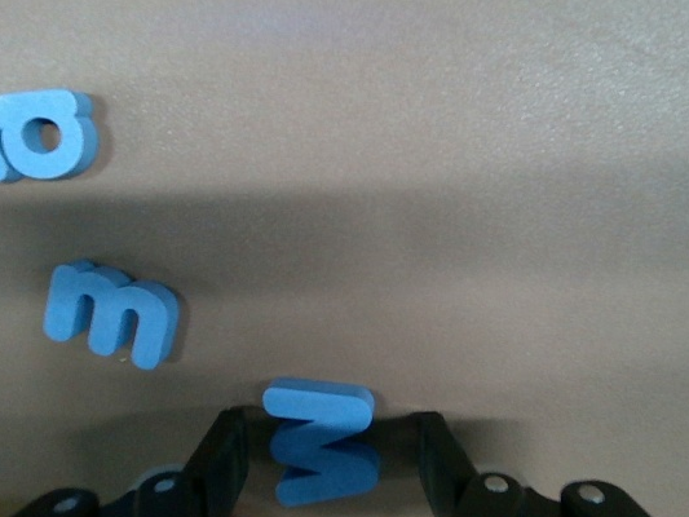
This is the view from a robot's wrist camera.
sensor-to-pixel 551,389 distance: 144 mm.
pixel 428,29 camera range: 130 mm.
pixel 8,366 distance from viewpoint: 164 mm.
viewer distance to pixel 493,261: 139 mm.
